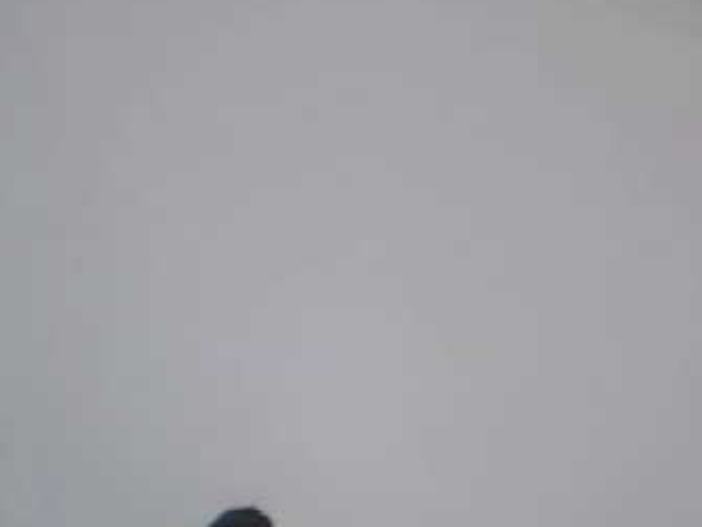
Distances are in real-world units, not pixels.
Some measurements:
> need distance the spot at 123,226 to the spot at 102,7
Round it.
As the crow flies, the spot at 123,226 to the spot at 102,7 is 11 cm.
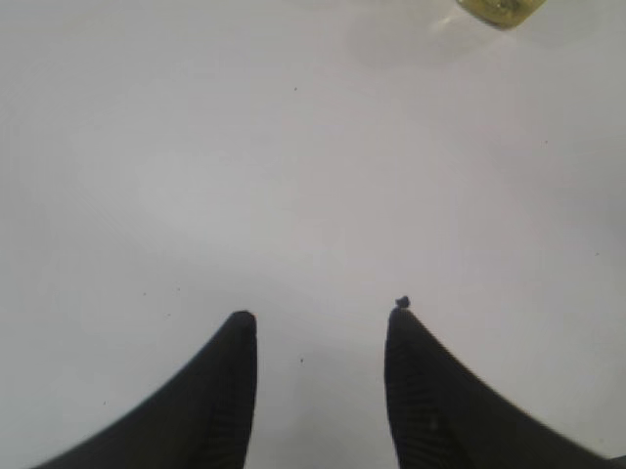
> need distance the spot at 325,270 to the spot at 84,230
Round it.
As the crow flies, the spot at 325,270 to the spot at 84,230 is 16 cm.
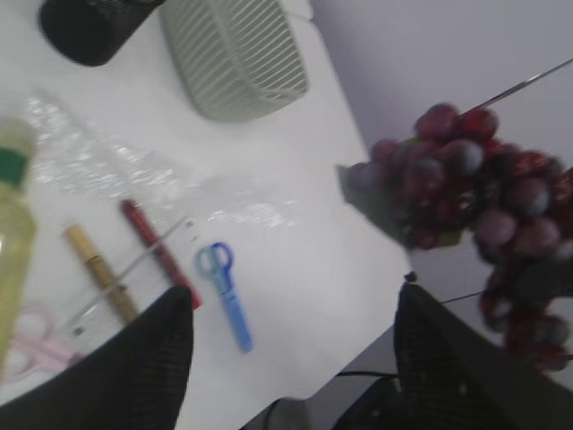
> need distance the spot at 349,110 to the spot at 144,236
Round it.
As the crow flies, the spot at 349,110 to the spot at 144,236 is 65 cm.
